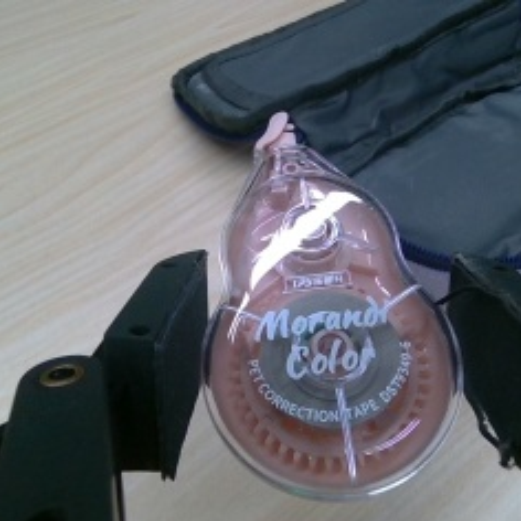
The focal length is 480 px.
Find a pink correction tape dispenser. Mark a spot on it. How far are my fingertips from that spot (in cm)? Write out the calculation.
Where the fingertips would meet: pixel (330, 297), depth: about 11.4 cm
Pink correction tape dispenser: pixel (332, 367), depth: about 8.2 cm
Ahead = object depth - fingertip depth = 8.2 - 11.4 = -3.2 cm
Right of the fingertips: about -0.2 cm
Down from the fingertips: about 1.0 cm
Straight-line distance = sqrt(ahead^2 + right^2 + down^2) = sqrt((-3.2)^2 + (-0.2)^2 + 1.0^2) = 3.4 cm
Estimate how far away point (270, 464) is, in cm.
7.9
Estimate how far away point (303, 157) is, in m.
0.121
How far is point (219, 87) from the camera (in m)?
0.259
